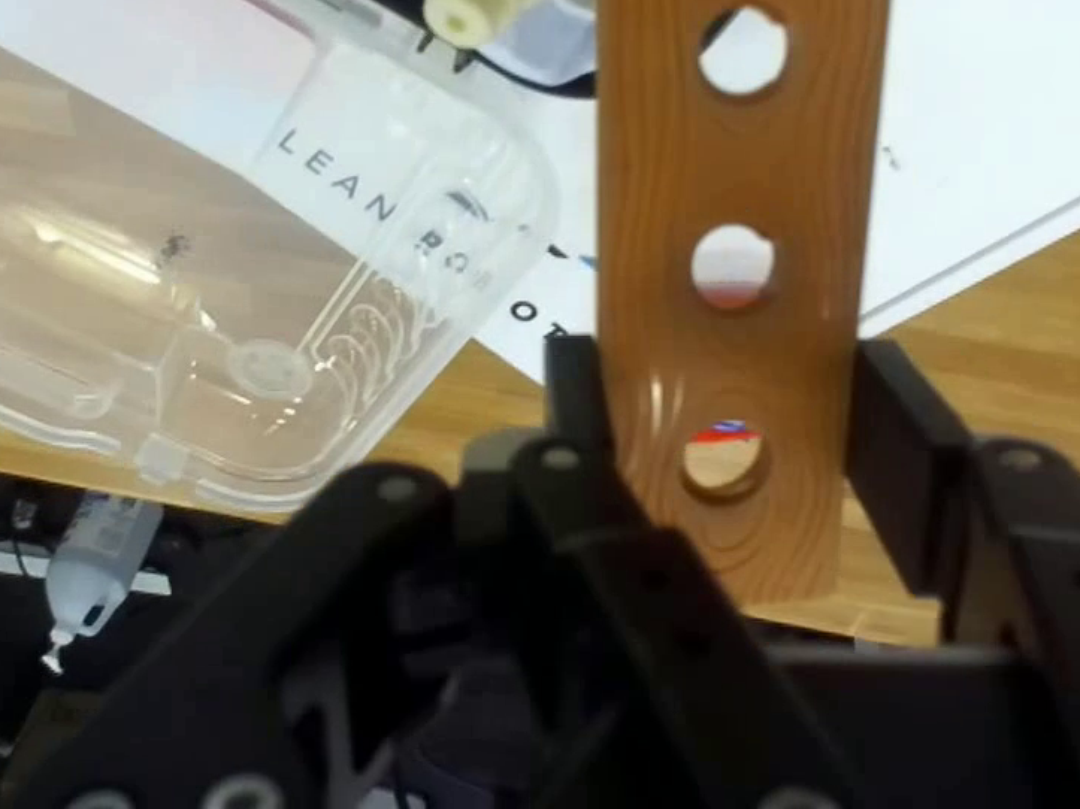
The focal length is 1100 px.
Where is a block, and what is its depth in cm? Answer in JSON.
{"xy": [740, 161], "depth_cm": 15.2}
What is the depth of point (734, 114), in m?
0.150
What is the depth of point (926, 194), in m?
0.352
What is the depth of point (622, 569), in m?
0.098
